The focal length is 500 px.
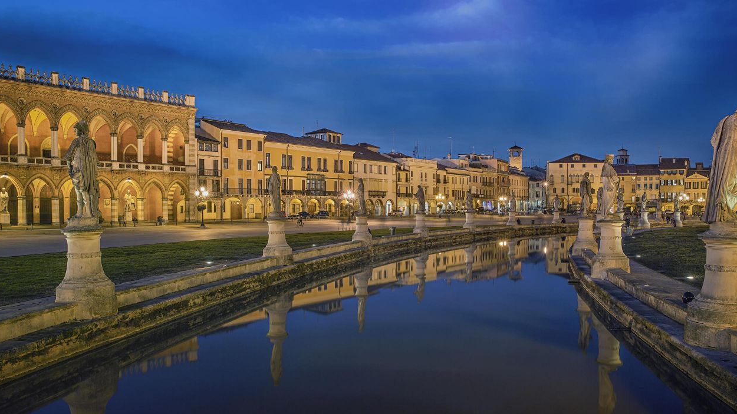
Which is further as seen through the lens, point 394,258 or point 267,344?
point 394,258

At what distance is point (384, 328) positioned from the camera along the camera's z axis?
34.6 ft

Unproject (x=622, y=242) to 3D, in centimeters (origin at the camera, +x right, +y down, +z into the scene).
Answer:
(1414, 200, 2769)

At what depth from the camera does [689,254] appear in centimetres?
1763

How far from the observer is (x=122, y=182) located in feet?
154

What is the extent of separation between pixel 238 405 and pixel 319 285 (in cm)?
988

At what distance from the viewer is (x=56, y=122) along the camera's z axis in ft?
140

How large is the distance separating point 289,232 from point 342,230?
4.40 meters

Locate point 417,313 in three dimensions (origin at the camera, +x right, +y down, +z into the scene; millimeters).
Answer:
(1195, 2573, 12139)

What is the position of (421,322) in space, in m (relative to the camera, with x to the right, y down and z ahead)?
(1.17, 2.56, 11.08)

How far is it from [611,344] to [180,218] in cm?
4856

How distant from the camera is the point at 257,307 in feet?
40.7

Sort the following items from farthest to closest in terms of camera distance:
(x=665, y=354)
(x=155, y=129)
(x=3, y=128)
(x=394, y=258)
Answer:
(x=155, y=129)
(x=3, y=128)
(x=394, y=258)
(x=665, y=354)

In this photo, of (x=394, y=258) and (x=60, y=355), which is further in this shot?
(x=394, y=258)

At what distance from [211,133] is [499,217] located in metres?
44.8

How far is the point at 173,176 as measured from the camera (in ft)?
164

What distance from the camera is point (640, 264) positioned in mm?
15510

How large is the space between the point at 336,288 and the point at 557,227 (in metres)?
34.6

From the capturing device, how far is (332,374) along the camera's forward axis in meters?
7.54

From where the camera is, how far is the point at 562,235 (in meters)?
42.9

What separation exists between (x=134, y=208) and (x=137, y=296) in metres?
44.6

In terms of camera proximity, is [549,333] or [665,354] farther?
[549,333]

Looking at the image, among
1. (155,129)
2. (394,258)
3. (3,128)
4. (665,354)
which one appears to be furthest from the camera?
(155,129)
